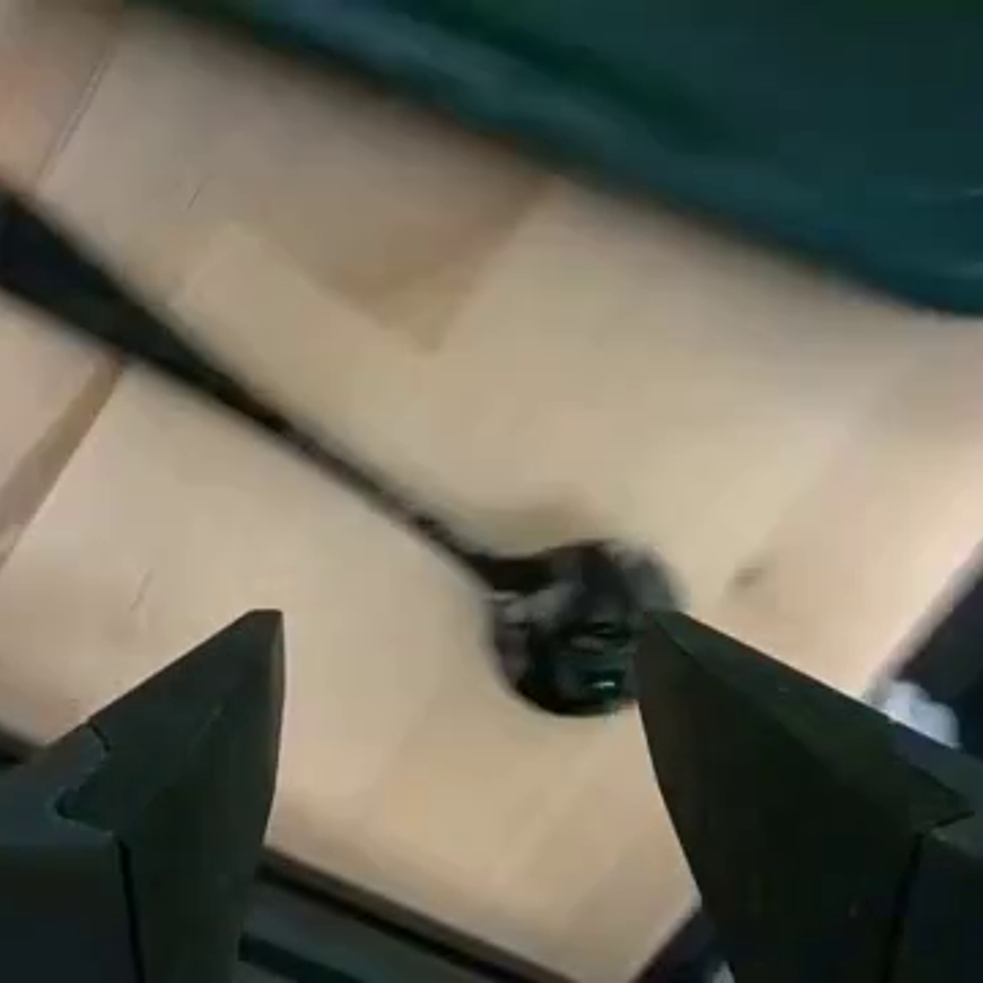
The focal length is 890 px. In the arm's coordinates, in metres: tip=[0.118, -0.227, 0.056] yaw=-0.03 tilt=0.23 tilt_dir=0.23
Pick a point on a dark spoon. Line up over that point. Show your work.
Dark spoon: pixel (304, 438)
Where the gripper would land: (361, 492)
Offset right in the image ≈ -0.011 m
Offset up in the image ≈ 0.012 m
Image right, in the arm's axes = (cos(yaw), sin(yaw)) = (cos(-0.03), sin(-0.03)) = (1.000, -0.030)
Image up, in the arm's axes = (-sin(yaw), cos(yaw)) = (0.030, 1.000)
Move = offset right · image right + offset up · image up = -0.011 · (1.000, -0.030) + 0.012 · (0.030, 1.000) = (-0.011, 0.012) m
Target = tip + move = (0.118, -0.227) + (-0.011, 0.012) = (0.107, -0.215) m
Length of the move = √((-0.011)² + 0.012²) = 0.016 m
Already lined up (within 0.02 m)? 0.016 < 0.02, so yes
